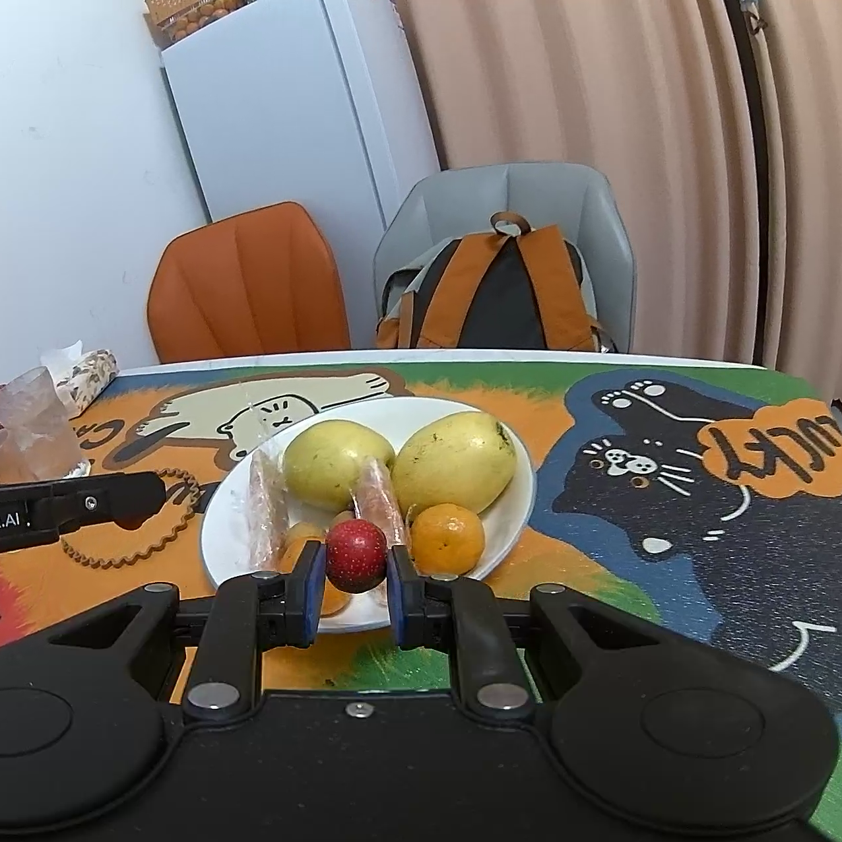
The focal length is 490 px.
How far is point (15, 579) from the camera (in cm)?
35.6
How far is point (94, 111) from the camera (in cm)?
85.5
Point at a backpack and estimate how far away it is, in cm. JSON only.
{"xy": [504, 287], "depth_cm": 69.4}
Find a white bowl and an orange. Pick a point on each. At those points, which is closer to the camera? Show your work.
White bowl: at (394, 418), depth ≈ 36.6 cm
Orange: at (445, 531), depth ≈ 24.2 cm
Compare the depths: 24.2 < 36.6
Answer: orange
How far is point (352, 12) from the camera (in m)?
0.79
